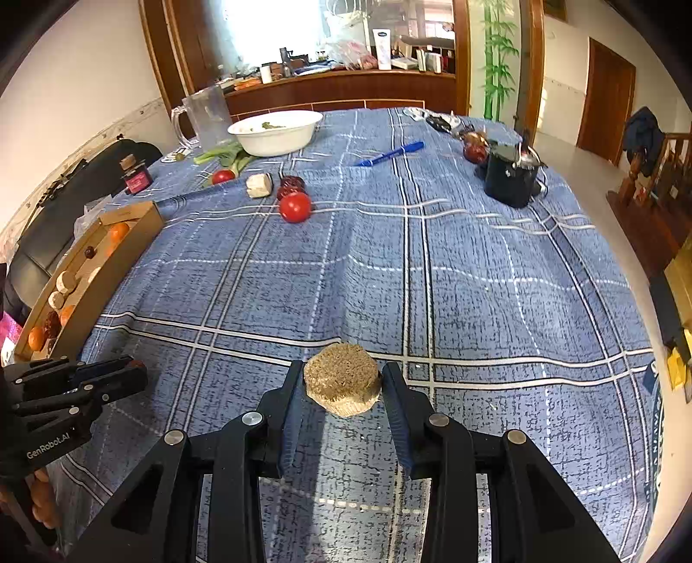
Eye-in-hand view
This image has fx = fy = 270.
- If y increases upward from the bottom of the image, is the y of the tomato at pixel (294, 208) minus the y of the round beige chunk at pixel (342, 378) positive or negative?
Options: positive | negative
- positive
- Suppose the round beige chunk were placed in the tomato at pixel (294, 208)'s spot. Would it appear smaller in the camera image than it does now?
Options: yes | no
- yes
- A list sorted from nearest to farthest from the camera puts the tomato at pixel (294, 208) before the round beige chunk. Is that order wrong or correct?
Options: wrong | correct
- wrong
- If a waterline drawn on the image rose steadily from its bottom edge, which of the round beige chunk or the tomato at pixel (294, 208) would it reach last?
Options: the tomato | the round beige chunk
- the tomato
